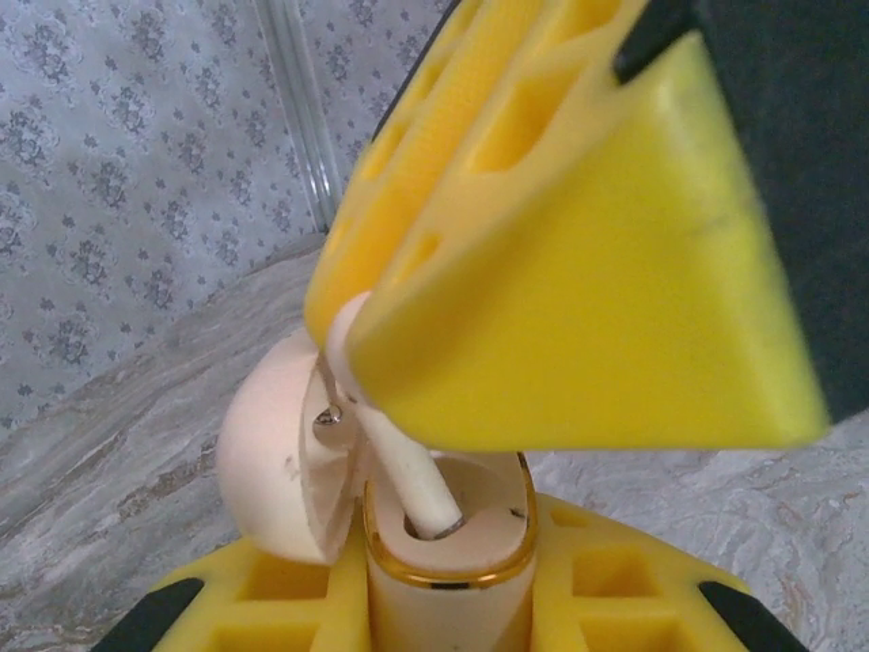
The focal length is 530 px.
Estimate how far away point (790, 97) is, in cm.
3.2
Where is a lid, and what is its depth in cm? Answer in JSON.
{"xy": [288, 476], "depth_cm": 5.5}
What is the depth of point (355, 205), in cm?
7.3
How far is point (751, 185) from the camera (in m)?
0.033
